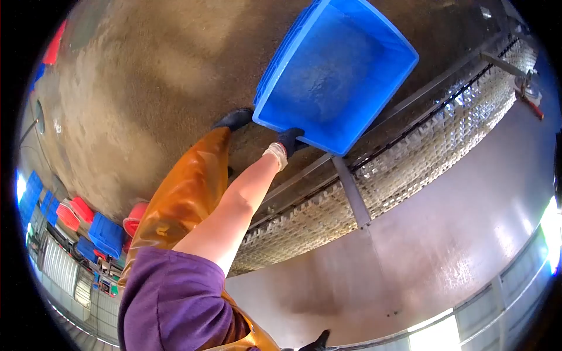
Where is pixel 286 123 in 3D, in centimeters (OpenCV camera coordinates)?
(-2.4, -16.8, 58.5)

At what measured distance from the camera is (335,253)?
1.935 feet

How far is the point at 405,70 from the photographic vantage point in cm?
42.4

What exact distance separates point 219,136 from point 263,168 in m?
0.365

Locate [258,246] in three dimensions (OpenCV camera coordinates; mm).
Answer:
(-272, 562, 1295)

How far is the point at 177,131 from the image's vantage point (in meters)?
0.843

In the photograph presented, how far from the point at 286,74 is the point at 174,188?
0.524 metres

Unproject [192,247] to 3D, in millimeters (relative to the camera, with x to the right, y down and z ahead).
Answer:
(-122, 89, 180)

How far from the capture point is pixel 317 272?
59.0 cm

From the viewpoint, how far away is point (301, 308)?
20.83 inches

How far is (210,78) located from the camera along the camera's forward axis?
68.1 centimetres

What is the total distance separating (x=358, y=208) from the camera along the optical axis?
2.104ft

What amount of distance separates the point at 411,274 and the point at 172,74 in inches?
48.09

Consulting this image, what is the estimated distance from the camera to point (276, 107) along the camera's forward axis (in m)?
0.575

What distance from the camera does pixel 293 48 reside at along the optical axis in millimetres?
521
